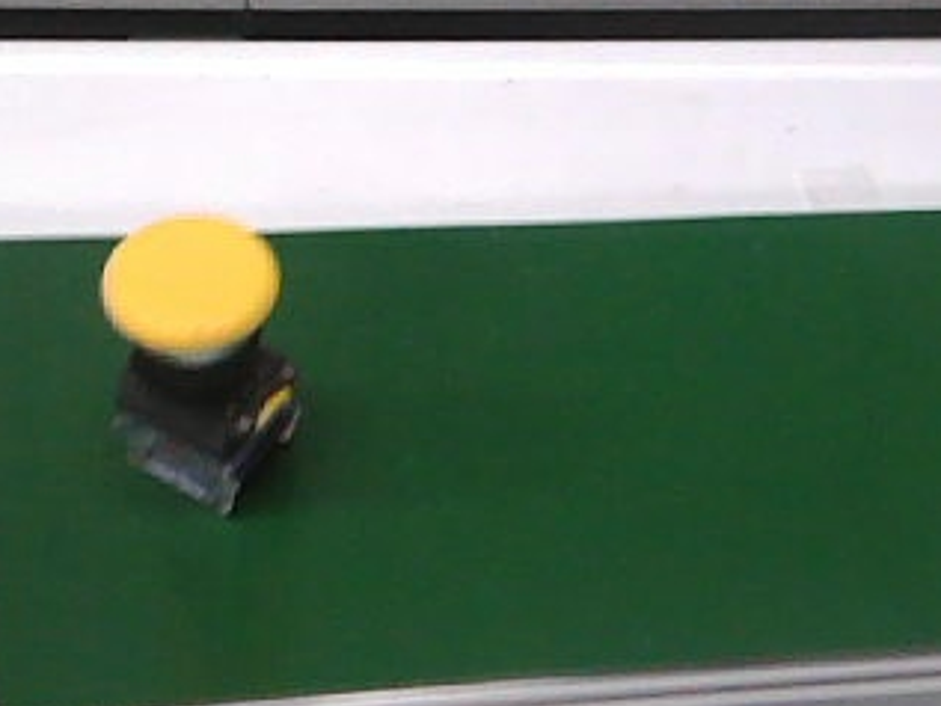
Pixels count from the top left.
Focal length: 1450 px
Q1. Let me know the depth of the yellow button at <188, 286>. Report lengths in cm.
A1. 31.9

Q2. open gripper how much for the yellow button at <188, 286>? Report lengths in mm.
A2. 37

